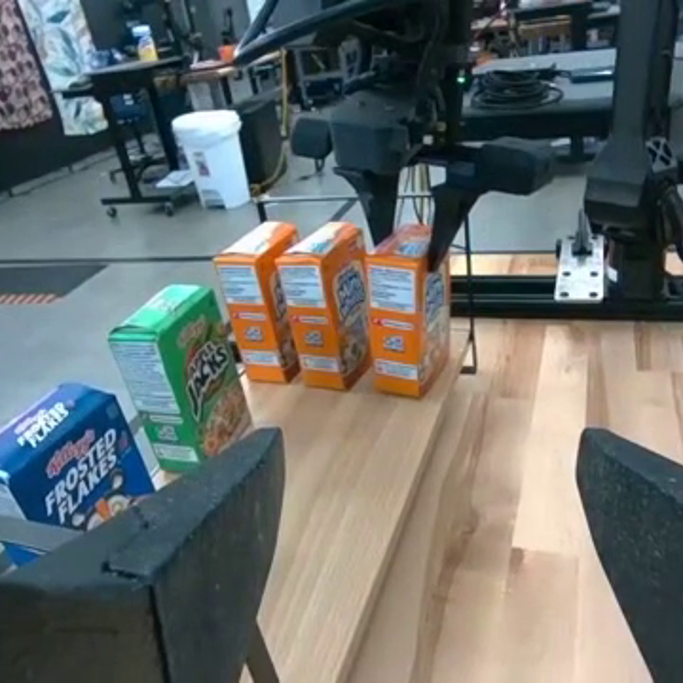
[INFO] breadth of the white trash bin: 35.4 cm
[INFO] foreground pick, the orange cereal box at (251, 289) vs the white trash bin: The orange cereal box
